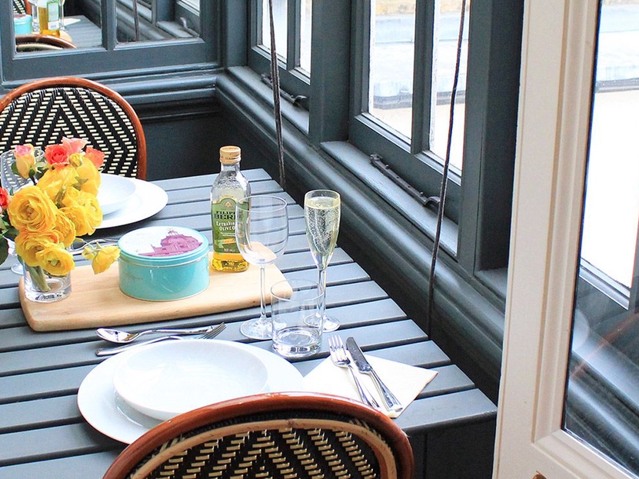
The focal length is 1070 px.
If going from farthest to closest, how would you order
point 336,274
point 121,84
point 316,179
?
point 121,84 > point 316,179 > point 336,274

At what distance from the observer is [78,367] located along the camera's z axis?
171 cm

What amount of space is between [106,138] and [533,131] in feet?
5.33

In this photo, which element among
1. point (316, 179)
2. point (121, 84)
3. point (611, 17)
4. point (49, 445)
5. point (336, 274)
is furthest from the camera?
point (121, 84)

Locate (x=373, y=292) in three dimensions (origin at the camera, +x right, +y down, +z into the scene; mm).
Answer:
(101, 100, 2020)

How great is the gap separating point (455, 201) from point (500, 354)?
0.42 m

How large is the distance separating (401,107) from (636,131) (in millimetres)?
1139

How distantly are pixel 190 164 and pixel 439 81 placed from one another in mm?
1342

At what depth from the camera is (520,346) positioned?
134 cm

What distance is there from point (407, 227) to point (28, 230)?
73 cm

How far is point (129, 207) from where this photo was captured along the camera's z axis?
7.49ft

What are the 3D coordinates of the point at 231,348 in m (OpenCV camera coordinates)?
(-0.14, 0.17, 1.70)

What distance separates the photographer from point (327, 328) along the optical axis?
1.85 metres

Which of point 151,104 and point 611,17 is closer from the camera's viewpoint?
point 611,17

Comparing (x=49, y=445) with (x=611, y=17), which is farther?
(x=49, y=445)

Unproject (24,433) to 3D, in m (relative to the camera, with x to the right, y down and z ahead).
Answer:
(-0.42, 0.28, 1.53)

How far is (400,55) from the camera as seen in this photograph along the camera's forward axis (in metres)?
2.32

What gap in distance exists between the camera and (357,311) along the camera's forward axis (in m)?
1.93

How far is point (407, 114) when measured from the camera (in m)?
2.34

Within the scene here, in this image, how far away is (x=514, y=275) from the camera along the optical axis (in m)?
1.33

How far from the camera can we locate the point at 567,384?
1.29 meters

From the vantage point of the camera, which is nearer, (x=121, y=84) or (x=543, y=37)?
(x=543, y=37)

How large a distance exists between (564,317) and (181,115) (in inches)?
85.3
